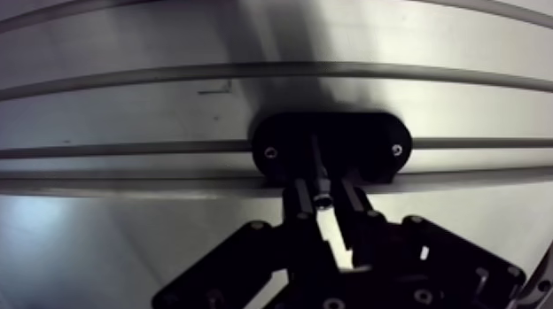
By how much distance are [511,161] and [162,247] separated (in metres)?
0.291

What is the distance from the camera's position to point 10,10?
158mm

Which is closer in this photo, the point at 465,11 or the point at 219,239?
the point at 465,11

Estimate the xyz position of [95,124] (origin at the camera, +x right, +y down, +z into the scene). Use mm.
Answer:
(-121, -21, 204)

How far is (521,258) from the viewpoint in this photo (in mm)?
275

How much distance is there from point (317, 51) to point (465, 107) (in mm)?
112

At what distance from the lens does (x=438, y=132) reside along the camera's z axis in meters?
0.217

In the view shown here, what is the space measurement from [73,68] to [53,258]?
183 mm

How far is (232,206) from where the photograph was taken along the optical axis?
0.746ft

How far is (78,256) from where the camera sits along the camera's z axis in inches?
9.89

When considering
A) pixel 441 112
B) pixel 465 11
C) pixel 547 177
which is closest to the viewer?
pixel 465 11

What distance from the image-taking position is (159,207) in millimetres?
226

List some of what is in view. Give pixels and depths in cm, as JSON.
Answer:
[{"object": "table", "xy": [110, 104], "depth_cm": 19.8}, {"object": "bolt", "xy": [323, 201], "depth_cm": 17.4}, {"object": "black oval holder", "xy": [377, 135], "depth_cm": 20.6}]

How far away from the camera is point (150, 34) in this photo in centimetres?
17.8

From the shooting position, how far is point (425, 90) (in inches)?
7.95

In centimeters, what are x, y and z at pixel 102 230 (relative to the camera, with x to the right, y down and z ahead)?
(-13.6, 6.0, 23.7)

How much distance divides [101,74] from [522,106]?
298 millimetres
